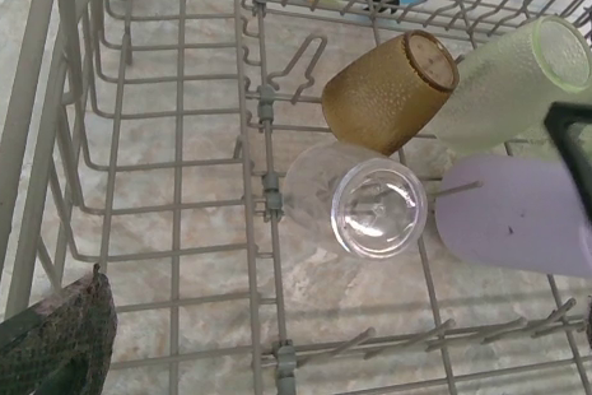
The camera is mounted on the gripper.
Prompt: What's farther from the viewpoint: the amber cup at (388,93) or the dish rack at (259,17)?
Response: the dish rack

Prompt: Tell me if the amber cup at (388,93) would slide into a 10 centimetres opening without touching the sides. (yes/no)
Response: yes

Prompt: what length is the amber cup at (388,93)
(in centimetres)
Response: 9.7 centimetres

